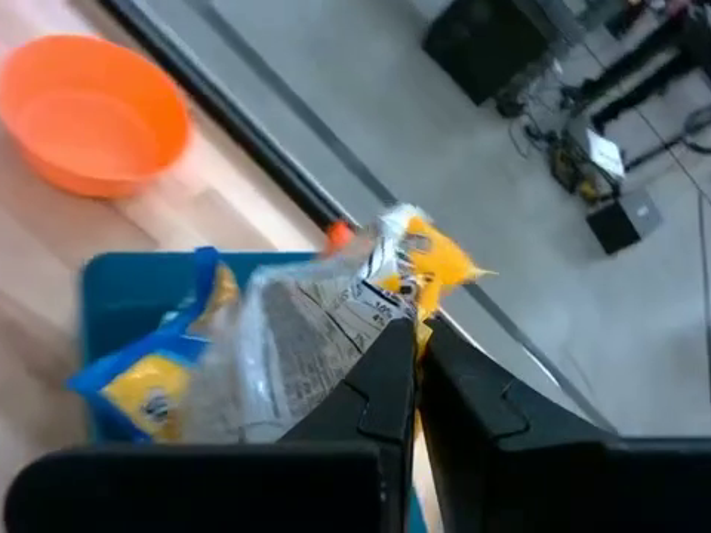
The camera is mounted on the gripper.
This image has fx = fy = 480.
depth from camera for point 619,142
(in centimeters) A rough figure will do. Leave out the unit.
332
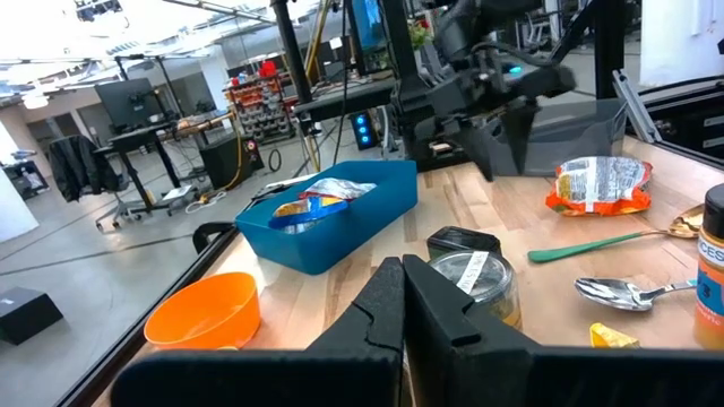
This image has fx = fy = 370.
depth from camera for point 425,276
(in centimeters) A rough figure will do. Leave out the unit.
9
